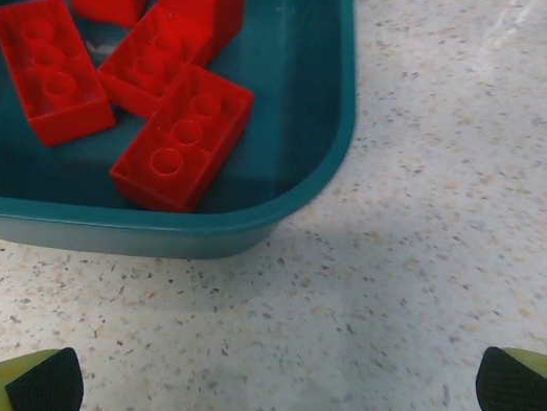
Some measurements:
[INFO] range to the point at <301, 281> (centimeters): 17.6
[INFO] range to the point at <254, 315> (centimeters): 16.7
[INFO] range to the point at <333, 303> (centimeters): 17.4
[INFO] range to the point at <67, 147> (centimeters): 18.2
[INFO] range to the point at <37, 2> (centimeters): 18.3
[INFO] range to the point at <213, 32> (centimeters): 19.8
